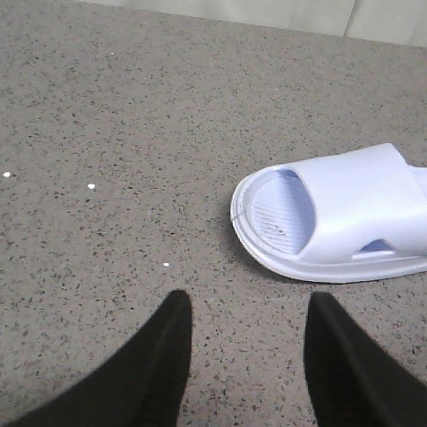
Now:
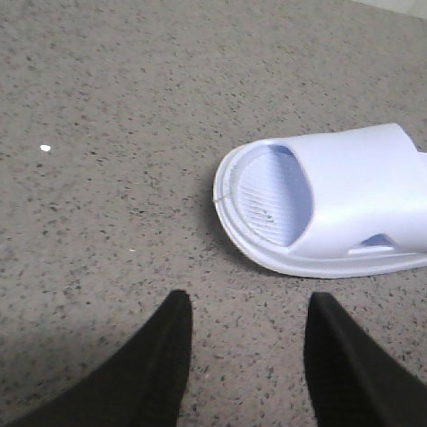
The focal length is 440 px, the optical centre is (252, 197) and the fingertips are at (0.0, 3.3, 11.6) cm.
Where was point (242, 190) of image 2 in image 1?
[255, 209]
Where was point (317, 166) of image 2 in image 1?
[319, 184]
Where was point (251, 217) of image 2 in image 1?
[263, 231]
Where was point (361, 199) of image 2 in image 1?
[358, 209]
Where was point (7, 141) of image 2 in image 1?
[61, 183]
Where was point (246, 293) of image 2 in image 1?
[265, 297]
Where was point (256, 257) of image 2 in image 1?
[270, 264]
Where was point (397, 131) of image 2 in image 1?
[390, 149]
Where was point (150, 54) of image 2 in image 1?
[174, 102]
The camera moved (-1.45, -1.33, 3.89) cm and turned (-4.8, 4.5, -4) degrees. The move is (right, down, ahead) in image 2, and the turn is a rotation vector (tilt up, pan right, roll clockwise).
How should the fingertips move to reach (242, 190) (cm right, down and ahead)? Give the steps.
Match in image 1: (255, 209)
Lens distortion: small
With the camera's turn undone = (255, 209) rotated by (4.8, -4.5, 4) degrees = (221, 171)
Shift in x = 221 - 242 = -21 px
Pixels from centre = 221 - 252 = -31 px
Depth = (focal length · move right - pixels from centre · move ahead) / shift = (440 · (-1.45) - (-31) · 3.89) / (-21) = (-638 - (-120.59)) / (-21) = -517.41 / (-21) = 24.6 cm
Right of the camera = (x - centre x) · depth / focal length = (242 - 252) · 24.6 / 440 = -0.6 cm
Down from the camera = (y - centre y) · depth / focal length = (190 - 197) · 24.6 / 440 = -0.4 cm
Offset = (right, down, depth) - fingertips = (-0.6, -0.4, 24.6) - (0.0, 3.3, 11.6) = (-0.6, -3.7, 13.0) cm
Would closing now pinch that exact spot? no
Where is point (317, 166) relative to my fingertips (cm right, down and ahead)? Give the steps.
Match in image 1: (319, 184)
Lens distortion: small
With the camera's turn undone = (319, 184) rotated by (4.8, -4.5, 4) degrees = (286, 151)
Shift in x = 286 - 317 = -31 px
Pixels from centre = 286 - 252 = 34 px
Depth = (focal length · move right - pixels from centre · move ahead) / shift = (440 · (-1.45) - 34 · 3.89) / (-31) = (-638 - 132.26) / (-31) = -770.26 / (-31) = 24.8 cm
Right of the camera = (x - centre x) · depth / focal length = (317 - 252) · 24.8 / 440 = 3.7 cm
Down from the camera = (y - centre y) · depth / focal length = (166 - 197) · 24.8 / 440 = -1.7 cm
Offset = (right, down, depth) - fingertips = (3.7, -1.7, 24.8) - (0.0, 3.3, 11.6) = (3.7, -5.0, 13.2) cm
Would closing now pinch that exact spot? no
